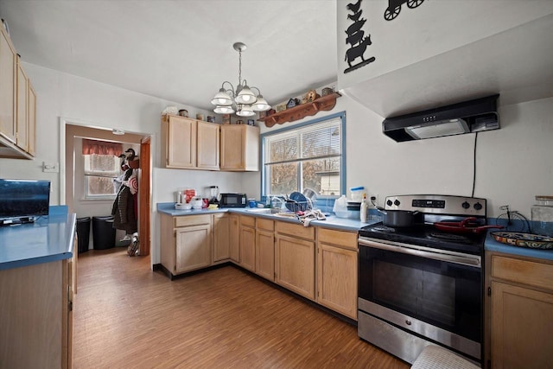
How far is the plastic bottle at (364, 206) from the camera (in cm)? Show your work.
Edge pixels: (365, 193), (363, 222)
Physical span ~ 29.3 cm
Apparent span = sqrt((365 - 363)**2 + (222 - 193)**2) = 29 px
Focal length ~ 220 px
Depth = focal length * physical span / apparent span = 220 * 29.3 / 29 = 222.3 cm
